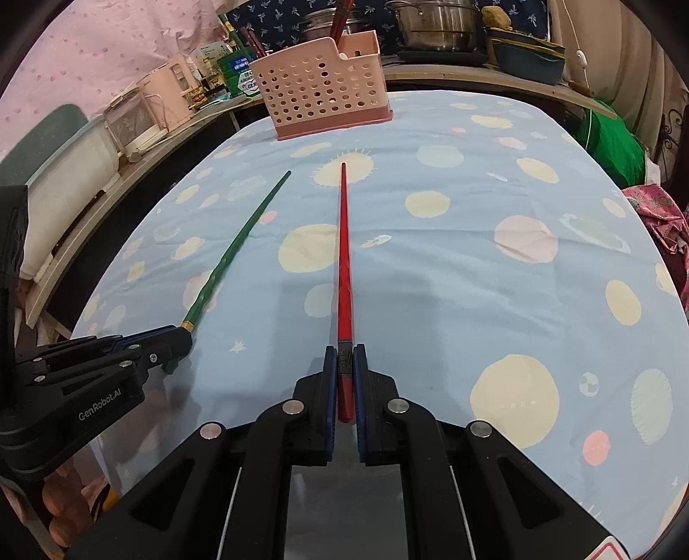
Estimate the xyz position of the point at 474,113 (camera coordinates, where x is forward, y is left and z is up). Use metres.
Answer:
(0.309, -0.196, 0.270)

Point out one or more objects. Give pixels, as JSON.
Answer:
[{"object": "blue basin", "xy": [527, 62]}, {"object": "pink appliance", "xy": [166, 92]}]

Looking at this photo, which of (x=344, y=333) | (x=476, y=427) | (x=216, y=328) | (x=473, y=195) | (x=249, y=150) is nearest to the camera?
(x=476, y=427)

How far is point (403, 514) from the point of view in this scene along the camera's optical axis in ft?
0.27

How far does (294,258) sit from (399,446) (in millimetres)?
153

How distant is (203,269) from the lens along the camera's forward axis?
21.2cm

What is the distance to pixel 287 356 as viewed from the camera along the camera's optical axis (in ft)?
0.47

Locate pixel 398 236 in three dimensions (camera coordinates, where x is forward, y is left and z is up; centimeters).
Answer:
(17.9, -3.6, 3.7)

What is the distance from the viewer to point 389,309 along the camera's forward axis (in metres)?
0.15

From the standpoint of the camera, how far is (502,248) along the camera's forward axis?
0.494 ft

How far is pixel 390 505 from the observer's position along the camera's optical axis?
86mm

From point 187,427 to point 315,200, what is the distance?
0.21 metres

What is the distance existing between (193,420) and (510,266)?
8.50 inches

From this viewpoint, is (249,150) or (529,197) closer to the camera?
(529,197)

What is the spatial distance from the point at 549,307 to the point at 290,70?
40.3 cm

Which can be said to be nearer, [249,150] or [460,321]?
[460,321]

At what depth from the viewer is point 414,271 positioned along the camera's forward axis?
158 mm

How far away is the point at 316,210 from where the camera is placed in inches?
8.68
